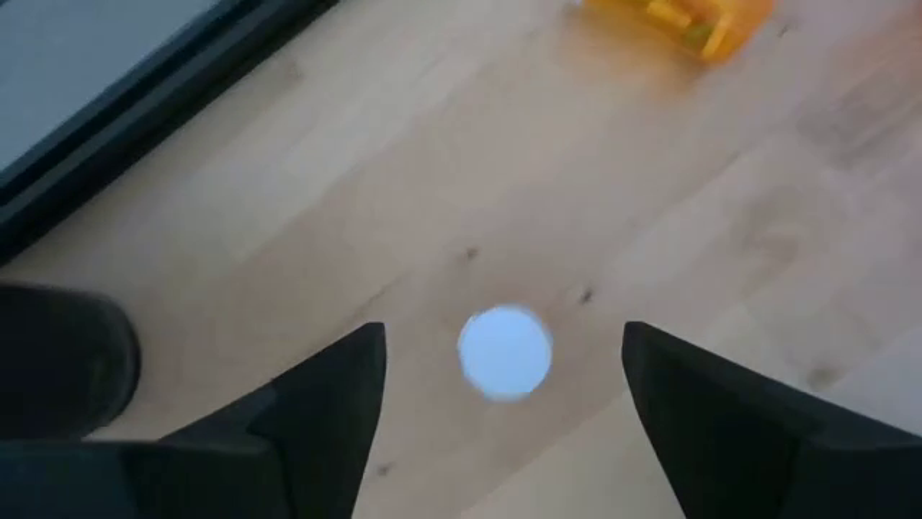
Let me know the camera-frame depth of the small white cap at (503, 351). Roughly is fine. I'd estimate 0.13 m.
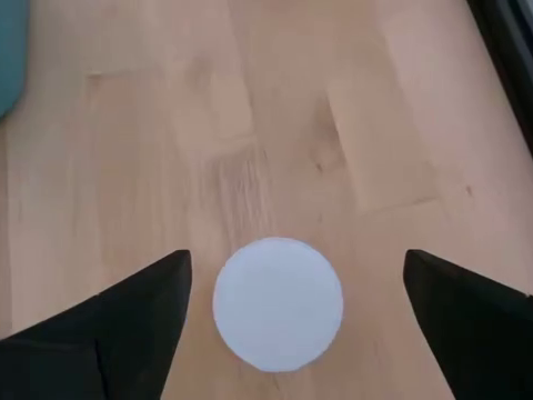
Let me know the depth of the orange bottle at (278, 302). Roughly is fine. I'd estimate 0.12 m.
